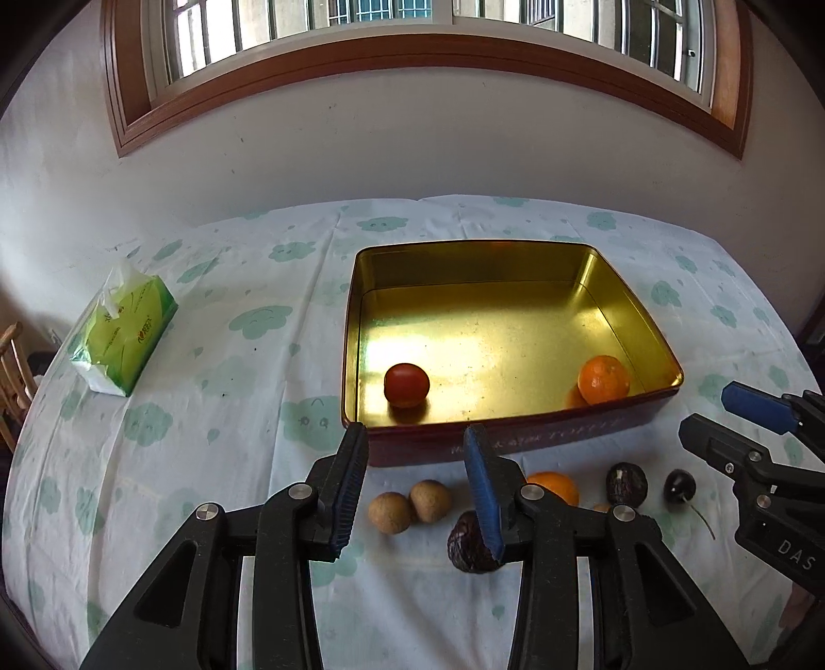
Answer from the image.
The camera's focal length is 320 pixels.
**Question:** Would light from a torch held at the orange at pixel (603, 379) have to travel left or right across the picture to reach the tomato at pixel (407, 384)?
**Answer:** left

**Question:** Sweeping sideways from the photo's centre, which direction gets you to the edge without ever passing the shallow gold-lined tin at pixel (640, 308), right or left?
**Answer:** left

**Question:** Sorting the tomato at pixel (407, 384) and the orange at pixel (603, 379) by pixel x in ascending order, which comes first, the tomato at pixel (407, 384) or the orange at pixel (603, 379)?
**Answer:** the tomato

